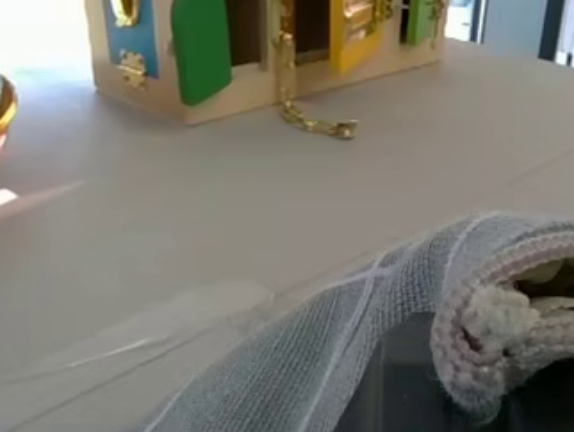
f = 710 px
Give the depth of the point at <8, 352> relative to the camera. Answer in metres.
0.277 m
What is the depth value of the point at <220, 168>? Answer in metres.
0.439 m
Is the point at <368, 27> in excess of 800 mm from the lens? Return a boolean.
false
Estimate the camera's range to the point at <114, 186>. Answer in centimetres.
41.7 cm
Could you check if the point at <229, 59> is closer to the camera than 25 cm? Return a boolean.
false
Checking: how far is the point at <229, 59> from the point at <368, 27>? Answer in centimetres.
13.5 cm
